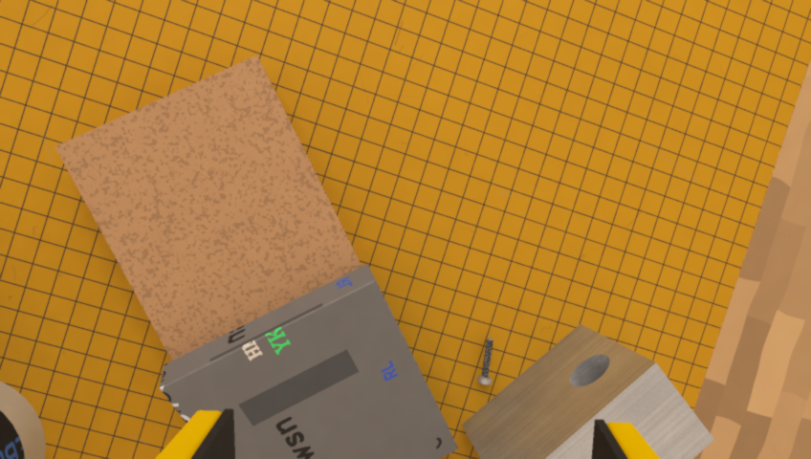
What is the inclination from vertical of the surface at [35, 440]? 0°
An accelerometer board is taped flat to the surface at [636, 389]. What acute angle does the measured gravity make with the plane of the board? 90°
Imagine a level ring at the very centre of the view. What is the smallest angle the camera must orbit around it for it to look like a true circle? 8°
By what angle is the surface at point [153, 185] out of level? 0°
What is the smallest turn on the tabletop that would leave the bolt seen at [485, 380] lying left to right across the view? 82°
